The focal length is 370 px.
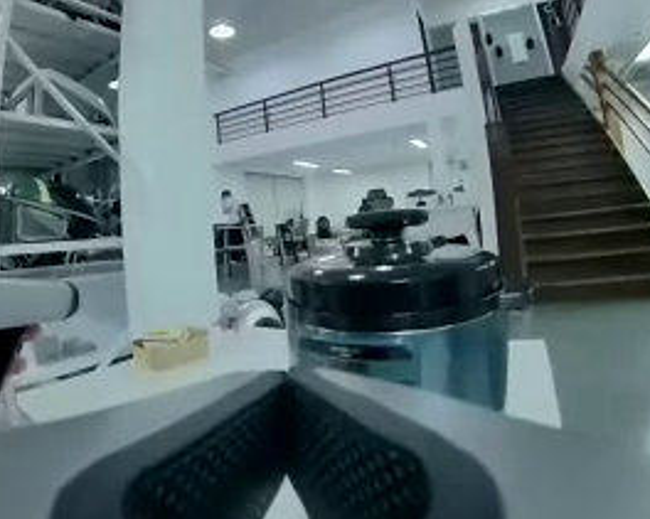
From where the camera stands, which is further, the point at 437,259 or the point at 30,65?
the point at 30,65

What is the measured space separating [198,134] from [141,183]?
0.286 meters

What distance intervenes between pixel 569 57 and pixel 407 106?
2873mm

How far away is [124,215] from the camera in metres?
1.181

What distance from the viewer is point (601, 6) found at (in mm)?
2820

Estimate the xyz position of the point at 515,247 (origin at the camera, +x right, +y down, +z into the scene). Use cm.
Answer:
(130.2, -5.1, 243.9)

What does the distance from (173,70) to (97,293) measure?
86.7cm

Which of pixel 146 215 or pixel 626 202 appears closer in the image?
pixel 146 215

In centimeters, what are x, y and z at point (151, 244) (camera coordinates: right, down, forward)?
(-56.4, -3.5, 113.6)

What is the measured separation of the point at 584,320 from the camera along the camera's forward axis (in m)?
2.085

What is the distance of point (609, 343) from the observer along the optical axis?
1.736 meters

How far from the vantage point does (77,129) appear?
1.075 m

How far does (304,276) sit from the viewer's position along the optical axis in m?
0.385

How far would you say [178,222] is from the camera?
1204 millimetres

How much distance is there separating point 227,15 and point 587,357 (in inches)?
306.06

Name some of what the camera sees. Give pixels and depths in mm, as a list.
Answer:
- cooker [395,291]: 329 mm
- staircase [582,178]: 3237 mm

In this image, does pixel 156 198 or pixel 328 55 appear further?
pixel 328 55

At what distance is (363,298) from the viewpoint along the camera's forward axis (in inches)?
13.32
